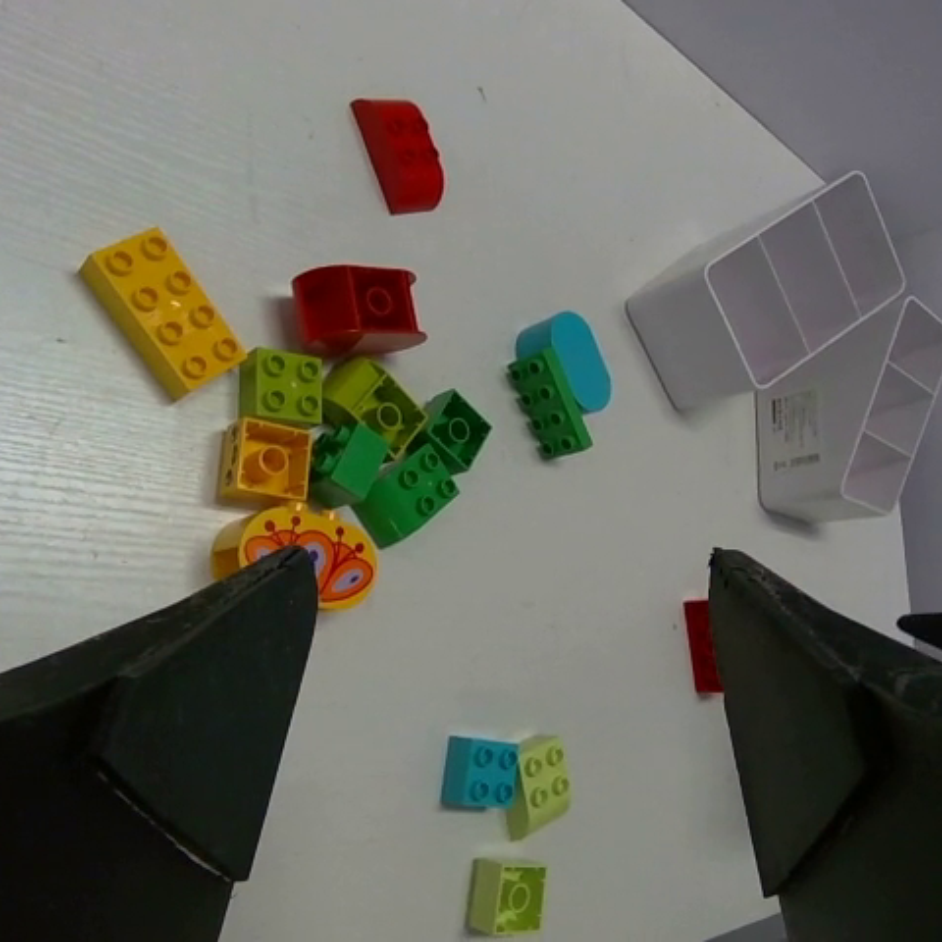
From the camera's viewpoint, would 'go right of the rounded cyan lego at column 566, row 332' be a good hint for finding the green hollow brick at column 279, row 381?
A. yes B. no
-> B
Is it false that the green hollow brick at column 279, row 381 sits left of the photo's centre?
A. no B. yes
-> A
